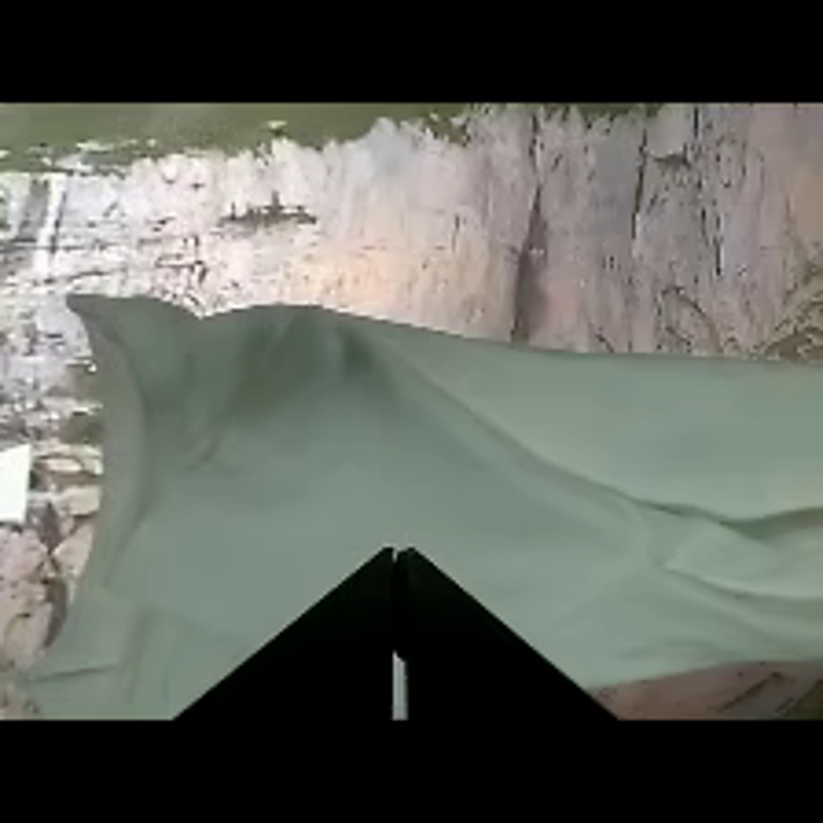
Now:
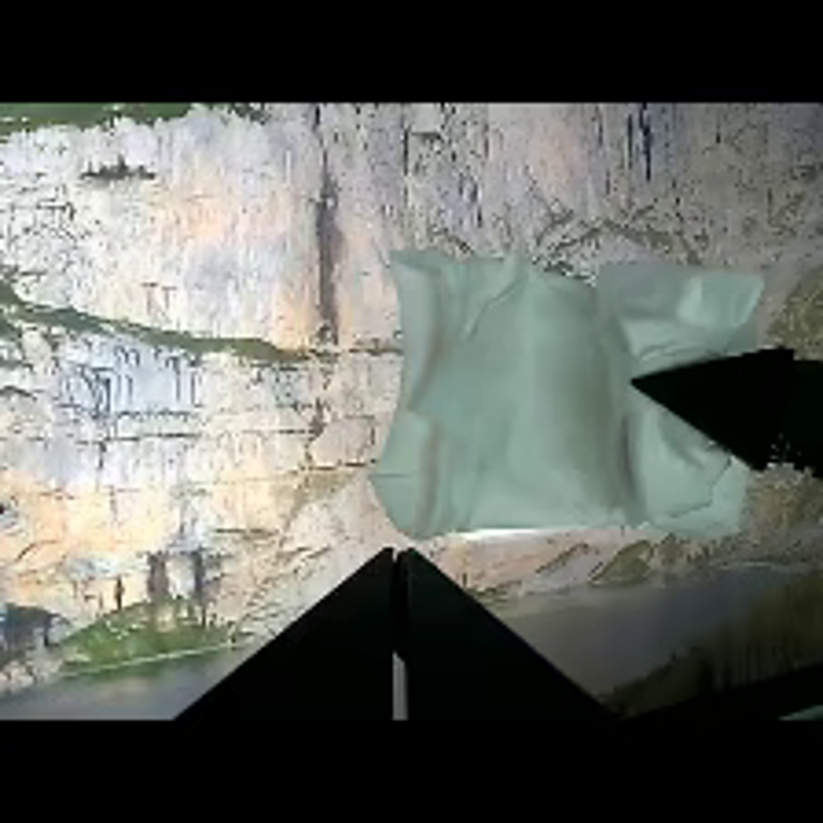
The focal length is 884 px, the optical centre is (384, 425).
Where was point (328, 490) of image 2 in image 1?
out of view
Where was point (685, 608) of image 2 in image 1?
out of view
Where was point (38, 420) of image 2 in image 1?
out of view
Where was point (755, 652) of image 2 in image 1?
out of view
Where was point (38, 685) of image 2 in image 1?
out of view
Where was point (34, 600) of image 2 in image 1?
out of view
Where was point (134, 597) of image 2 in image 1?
out of view
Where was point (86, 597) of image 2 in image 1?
out of view
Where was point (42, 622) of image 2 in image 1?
out of view
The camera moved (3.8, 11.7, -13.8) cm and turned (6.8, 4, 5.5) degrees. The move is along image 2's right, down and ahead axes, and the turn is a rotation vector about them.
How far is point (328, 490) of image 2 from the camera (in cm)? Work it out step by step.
Match in image 1: out of view, so can't triangulate
Estimated depth ≈ 33.0 cm
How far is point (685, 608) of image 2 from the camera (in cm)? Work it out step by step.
Match in image 1: out of view, so can't triangulate
Estimated depth ≈ 44.2 cm
